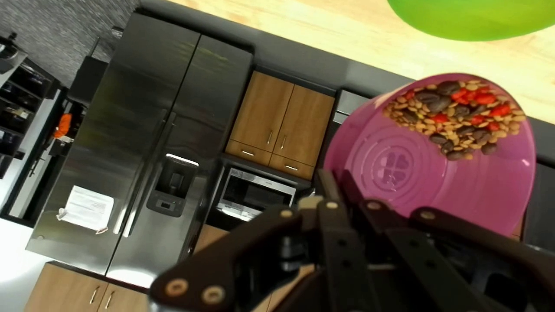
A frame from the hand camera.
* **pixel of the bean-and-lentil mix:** <461, 113>
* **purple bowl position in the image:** <468, 186>
